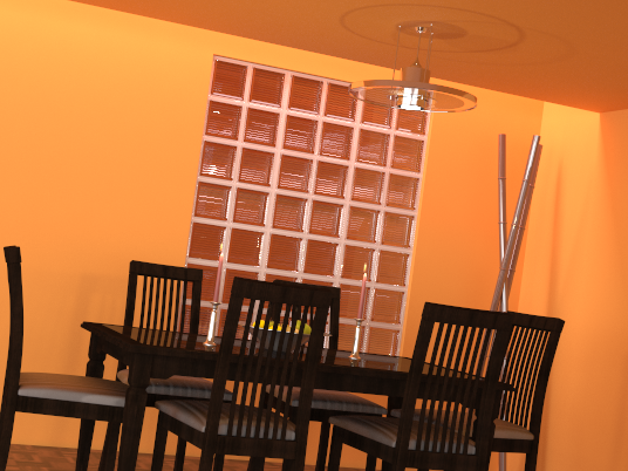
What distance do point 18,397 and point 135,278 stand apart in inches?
36.1

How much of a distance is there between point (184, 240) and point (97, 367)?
1.07 meters

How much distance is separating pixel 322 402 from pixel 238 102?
1480 mm

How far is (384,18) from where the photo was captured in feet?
11.5

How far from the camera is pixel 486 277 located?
498 cm

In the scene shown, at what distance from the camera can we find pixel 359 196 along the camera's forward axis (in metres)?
4.72

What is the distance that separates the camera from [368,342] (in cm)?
475

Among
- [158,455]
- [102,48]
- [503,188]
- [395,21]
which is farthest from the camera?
[503,188]

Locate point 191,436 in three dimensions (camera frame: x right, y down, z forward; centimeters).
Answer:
(-34, 56, 285)

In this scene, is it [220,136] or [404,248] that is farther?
[404,248]

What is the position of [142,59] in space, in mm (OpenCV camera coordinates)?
(-717, -736, 4297)

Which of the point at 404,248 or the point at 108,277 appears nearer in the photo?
the point at 108,277

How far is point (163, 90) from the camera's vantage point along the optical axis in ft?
14.2

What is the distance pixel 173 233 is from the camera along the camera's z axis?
4.36 m

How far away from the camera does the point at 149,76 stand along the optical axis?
4.31m

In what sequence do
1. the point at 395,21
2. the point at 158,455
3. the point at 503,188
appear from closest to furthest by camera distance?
the point at 158,455
the point at 395,21
the point at 503,188

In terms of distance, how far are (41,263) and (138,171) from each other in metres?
0.55

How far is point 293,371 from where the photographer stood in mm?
2836

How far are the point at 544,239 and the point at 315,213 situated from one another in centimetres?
111

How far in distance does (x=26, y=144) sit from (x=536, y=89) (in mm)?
2094

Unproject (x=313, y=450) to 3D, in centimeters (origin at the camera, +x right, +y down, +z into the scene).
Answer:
(0, 96, 463)

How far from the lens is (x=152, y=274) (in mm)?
3822

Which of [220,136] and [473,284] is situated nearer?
[220,136]
